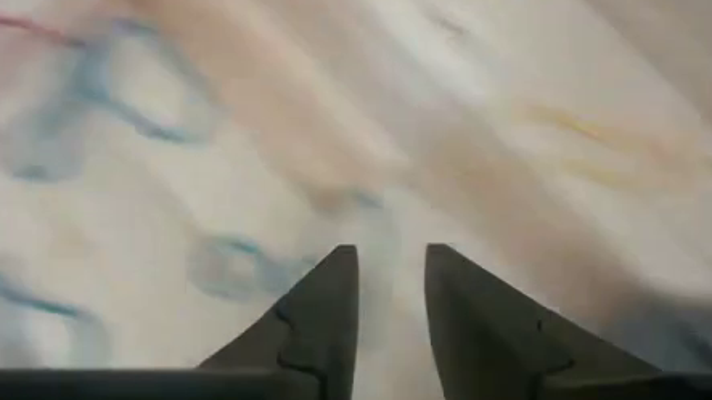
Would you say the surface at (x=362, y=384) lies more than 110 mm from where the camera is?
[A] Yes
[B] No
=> A
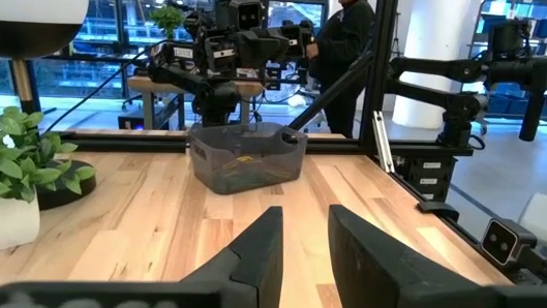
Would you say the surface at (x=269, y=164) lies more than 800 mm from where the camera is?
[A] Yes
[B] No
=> B
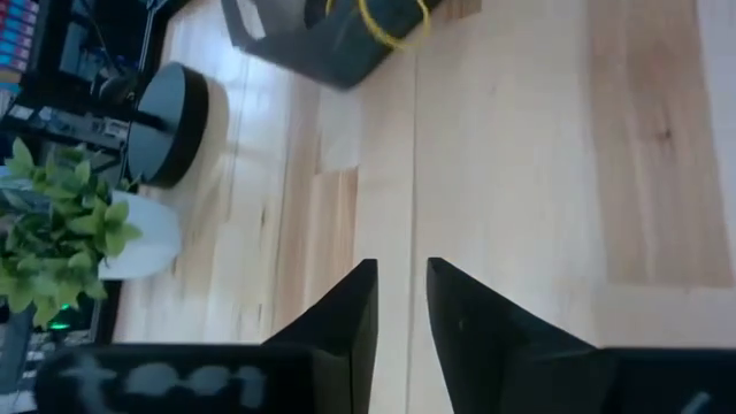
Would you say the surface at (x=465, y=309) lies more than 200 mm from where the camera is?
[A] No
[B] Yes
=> A
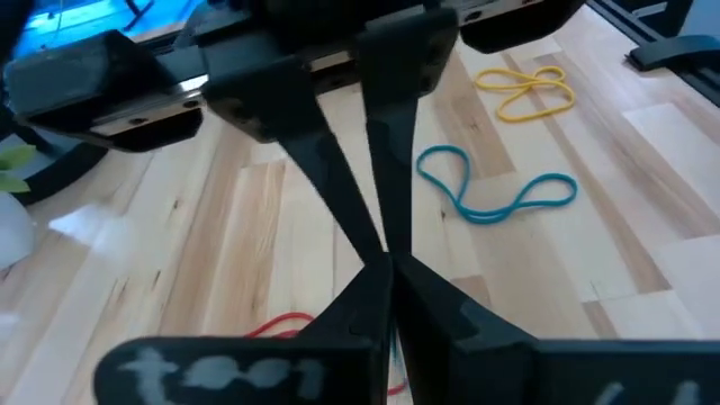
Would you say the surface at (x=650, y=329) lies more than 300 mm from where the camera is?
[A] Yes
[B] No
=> B
